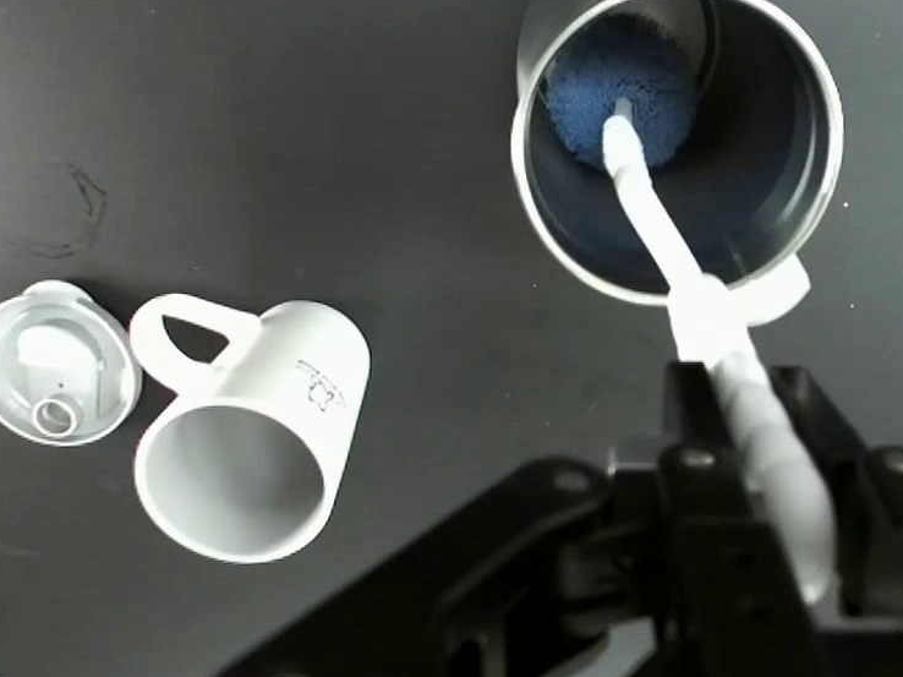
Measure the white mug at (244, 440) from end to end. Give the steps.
Physical size ≈ 12.6 cm
Edges: (238, 563), (251, 314)
Apparent size = √((251 − 238)² + (563 − 314)²) = 249 px
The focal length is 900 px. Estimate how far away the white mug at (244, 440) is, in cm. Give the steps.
Depth = focal length × physical size ÷ apparent size = 900 × 12.6 ÷ 249 = 45.5 cm
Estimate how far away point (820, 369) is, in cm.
51.7
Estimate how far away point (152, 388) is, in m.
0.51
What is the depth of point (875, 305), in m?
0.50
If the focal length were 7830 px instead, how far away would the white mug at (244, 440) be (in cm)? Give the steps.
Depth = focal length × physical size ÷ apparent size = 7830 × 12.6 ÷ 249 = 396.2 cm
